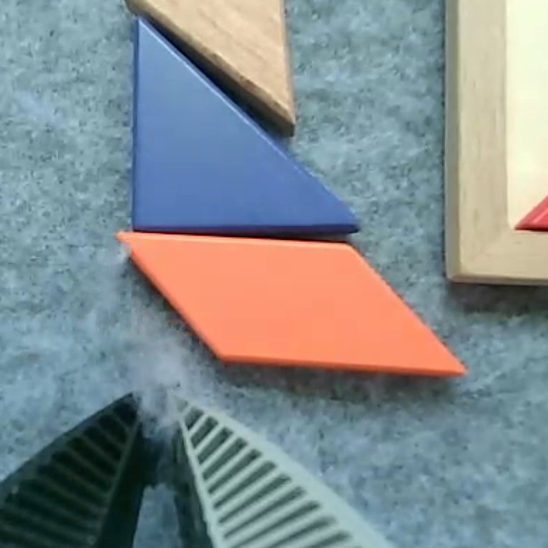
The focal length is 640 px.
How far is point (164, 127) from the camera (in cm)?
13.2
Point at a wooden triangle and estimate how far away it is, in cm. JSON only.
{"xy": [229, 27], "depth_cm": 13.3}
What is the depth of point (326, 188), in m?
0.128
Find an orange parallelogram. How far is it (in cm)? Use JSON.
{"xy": [291, 305], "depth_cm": 12.5}
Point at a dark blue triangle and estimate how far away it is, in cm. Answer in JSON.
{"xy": [208, 156], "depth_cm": 13.1}
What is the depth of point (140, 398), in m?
0.132
